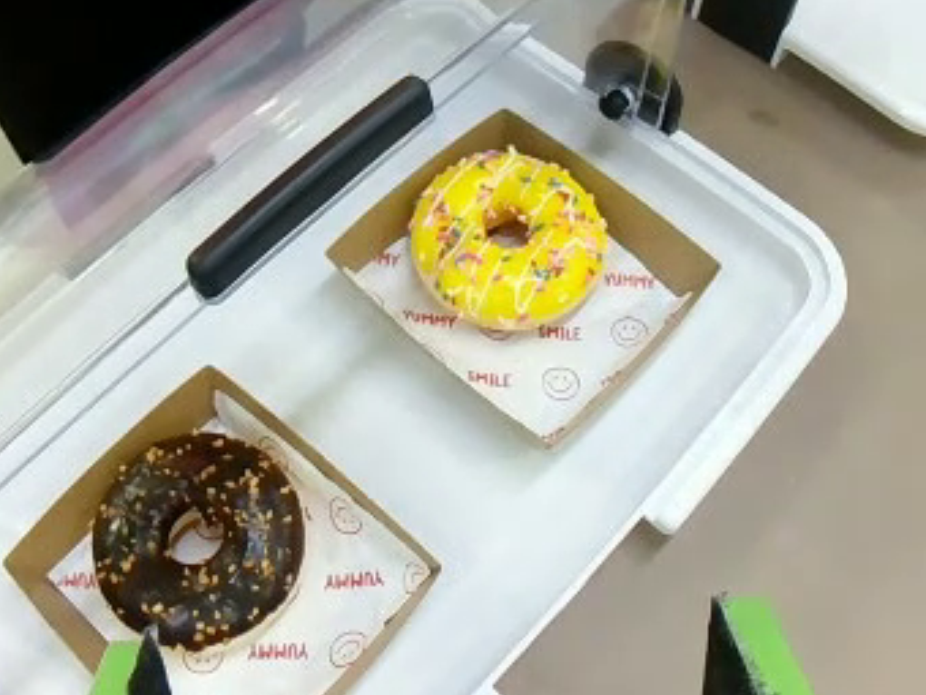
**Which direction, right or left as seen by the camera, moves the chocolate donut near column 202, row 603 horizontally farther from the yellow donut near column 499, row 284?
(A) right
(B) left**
(B)

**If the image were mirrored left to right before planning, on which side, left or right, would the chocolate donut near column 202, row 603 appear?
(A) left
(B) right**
(B)

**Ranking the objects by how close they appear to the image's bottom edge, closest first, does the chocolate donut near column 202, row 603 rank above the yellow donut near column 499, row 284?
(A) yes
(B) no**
(A)

